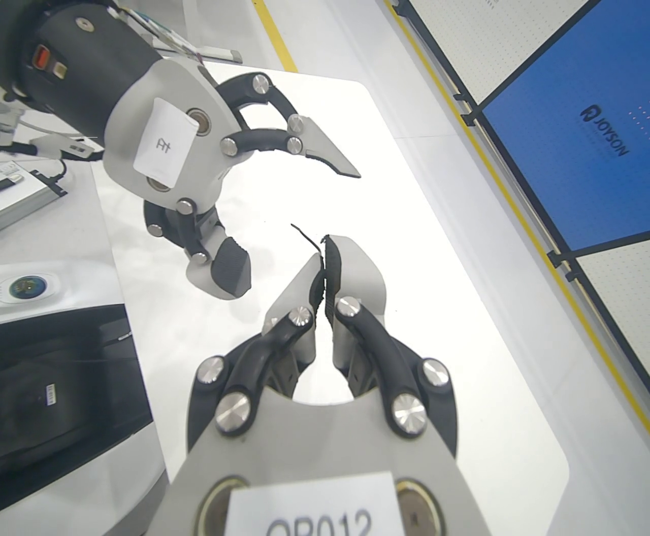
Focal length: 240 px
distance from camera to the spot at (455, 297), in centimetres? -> 46.9 cm
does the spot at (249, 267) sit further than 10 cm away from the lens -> Yes
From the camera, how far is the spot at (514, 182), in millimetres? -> 2000 mm
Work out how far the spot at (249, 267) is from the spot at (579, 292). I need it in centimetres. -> 261.8 cm
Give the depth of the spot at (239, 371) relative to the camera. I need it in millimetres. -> 66 mm
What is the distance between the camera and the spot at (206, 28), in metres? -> 1.338 m
